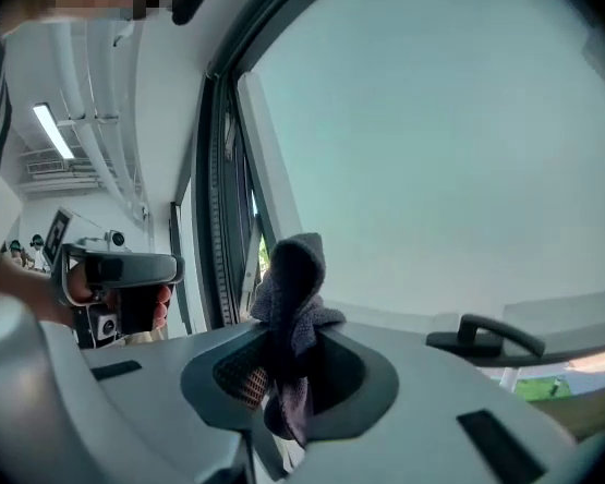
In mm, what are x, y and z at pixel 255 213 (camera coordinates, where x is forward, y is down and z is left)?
(410, -74, 121)

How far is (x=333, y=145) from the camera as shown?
0.921 feet

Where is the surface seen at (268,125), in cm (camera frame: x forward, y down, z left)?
(37.9, -31.0, 8.8)

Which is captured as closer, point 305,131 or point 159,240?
point 305,131

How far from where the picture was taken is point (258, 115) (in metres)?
0.384

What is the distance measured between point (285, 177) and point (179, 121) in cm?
73.7

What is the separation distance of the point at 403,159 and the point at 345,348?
258 millimetres

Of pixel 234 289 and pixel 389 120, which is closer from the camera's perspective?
pixel 389 120

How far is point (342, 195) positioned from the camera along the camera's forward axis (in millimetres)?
294

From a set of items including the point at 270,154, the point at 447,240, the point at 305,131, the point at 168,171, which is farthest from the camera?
the point at 168,171

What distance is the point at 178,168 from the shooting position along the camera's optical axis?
98.7cm

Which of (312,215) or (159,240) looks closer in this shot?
(312,215)

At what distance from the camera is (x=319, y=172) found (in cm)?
31.6

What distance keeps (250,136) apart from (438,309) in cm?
55.8

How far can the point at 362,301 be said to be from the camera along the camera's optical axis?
31.0 cm

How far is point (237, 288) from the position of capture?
358 millimetres

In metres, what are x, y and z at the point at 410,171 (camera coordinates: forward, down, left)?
(0.207, -0.102, -0.159)

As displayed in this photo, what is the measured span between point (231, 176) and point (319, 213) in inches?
9.63

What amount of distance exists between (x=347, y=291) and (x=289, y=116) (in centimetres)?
41.6

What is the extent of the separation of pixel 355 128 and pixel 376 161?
0.236ft

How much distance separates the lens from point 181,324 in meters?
1.980

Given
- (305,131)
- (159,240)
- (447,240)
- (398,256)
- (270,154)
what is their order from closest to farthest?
(447,240) → (398,256) → (305,131) → (270,154) → (159,240)

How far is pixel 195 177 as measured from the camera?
334 mm
